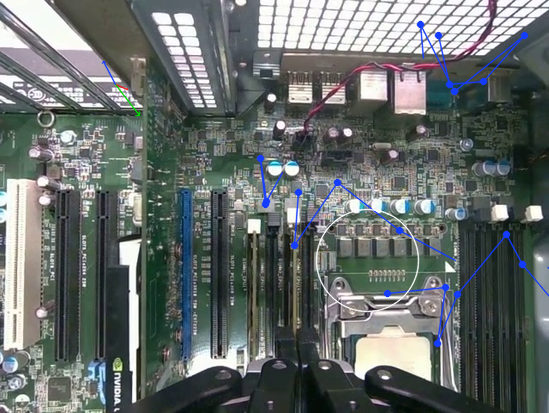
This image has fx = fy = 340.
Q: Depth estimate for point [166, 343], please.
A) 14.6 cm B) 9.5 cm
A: A) 14.6 cm
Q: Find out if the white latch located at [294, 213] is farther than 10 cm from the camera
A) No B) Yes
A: B) Yes
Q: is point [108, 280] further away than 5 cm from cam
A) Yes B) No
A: A) Yes
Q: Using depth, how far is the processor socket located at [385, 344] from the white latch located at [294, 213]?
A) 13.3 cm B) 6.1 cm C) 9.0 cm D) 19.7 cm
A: C) 9.0 cm
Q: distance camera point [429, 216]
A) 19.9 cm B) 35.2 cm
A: A) 19.9 cm
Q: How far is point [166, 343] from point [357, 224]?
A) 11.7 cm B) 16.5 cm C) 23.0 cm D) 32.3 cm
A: A) 11.7 cm
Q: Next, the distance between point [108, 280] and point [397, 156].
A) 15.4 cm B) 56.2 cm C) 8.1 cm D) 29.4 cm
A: A) 15.4 cm
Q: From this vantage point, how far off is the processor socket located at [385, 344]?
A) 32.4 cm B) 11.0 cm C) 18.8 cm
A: C) 18.8 cm
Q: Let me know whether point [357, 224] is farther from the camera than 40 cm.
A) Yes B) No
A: B) No
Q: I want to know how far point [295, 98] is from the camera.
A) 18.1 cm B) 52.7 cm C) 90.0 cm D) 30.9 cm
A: A) 18.1 cm
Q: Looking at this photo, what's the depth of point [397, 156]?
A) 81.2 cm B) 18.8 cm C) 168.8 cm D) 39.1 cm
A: B) 18.8 cm
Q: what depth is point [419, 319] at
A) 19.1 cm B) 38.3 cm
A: A) 19.1 cm
